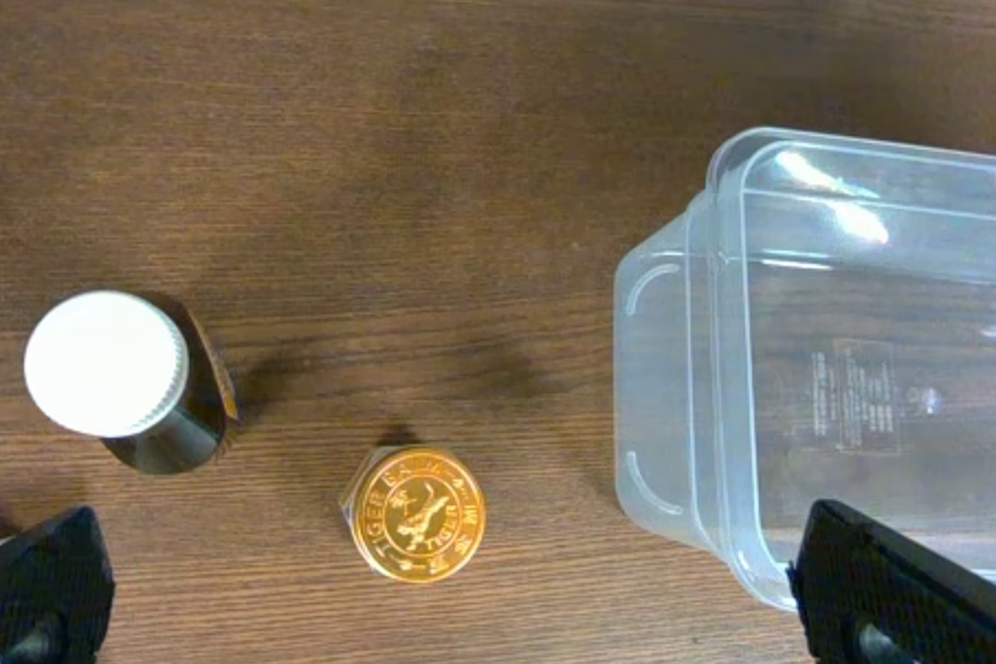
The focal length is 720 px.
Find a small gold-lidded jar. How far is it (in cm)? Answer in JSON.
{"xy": [412, 511], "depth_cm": 21.0}
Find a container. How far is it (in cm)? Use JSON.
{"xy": [898, 401], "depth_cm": 31.1}
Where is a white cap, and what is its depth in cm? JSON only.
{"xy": [113, 372], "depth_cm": 14.7}
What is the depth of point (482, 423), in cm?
27.3
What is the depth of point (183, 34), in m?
0.282
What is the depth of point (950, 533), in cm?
30.4
